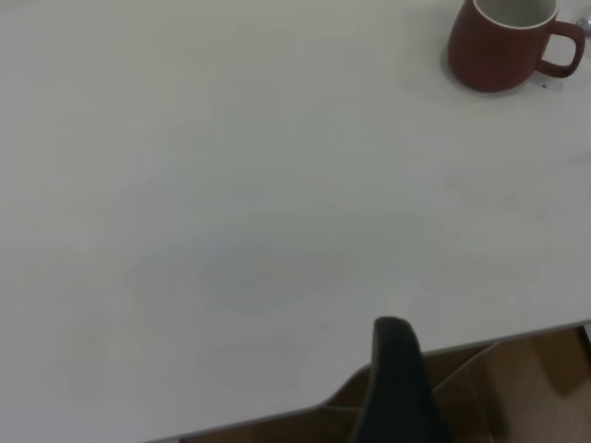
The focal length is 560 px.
Please report the distance between the lens and the surface at <303, 320>. A rough figure will do.
roughly 467 mm
Determine the distance from the surface at <307, 425> to the surface at <135, 42>. A rough figure will do.
roughly 814 mm
Can you tell if the surface at <180, 342> is more than 300 mm away from the camera?
yes
does the surface at <544, 270> sit further than 630 mm away from the lens
no
Give me the range from the camera to the surface at <307, 425>. A rough figure will do.
roughly 1130 mm
